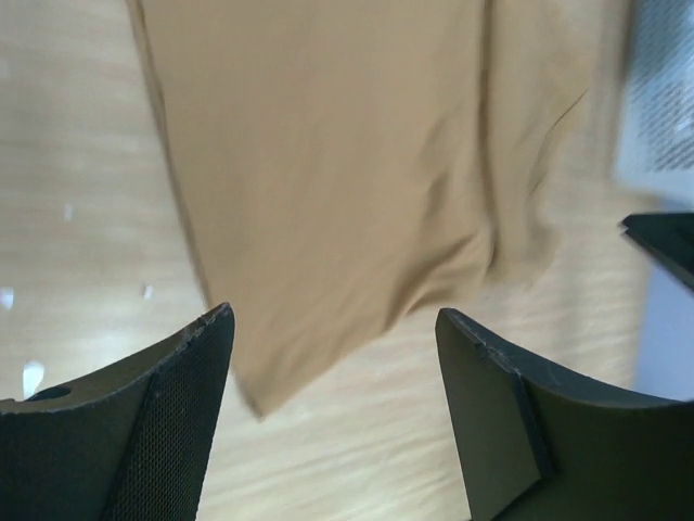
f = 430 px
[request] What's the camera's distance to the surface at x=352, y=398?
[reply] about 0.345 metres
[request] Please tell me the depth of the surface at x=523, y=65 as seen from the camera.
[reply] about 0.412 metres
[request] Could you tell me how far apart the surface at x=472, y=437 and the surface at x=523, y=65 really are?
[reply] about 0.407 metres
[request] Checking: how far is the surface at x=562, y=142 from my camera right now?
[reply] about 0.464 metres
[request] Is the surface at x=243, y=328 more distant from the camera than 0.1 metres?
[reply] yes
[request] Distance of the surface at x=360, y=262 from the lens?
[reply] about 0.331 metres
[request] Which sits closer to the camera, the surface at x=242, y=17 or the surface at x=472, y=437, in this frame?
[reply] the surface at x=472, y=437
